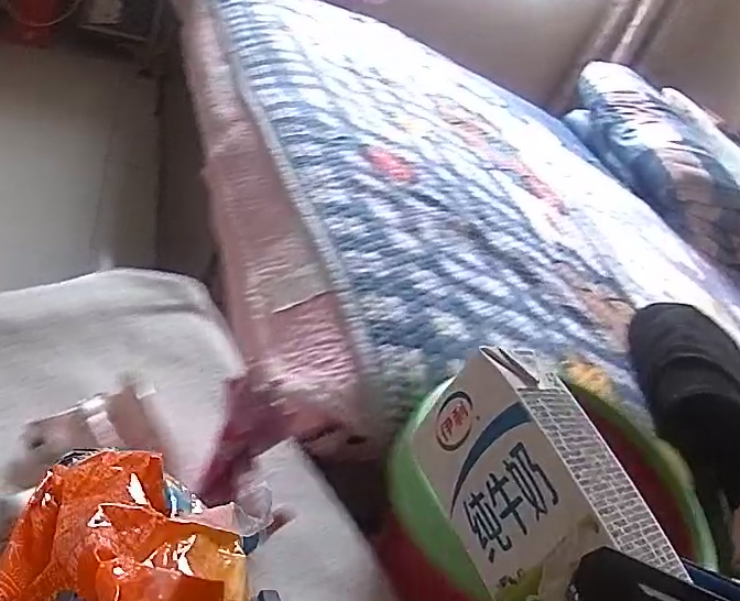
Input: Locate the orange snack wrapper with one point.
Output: [107, 589]
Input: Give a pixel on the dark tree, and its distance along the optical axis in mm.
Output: Not in frame
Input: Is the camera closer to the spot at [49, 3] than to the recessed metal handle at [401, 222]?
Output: Not found
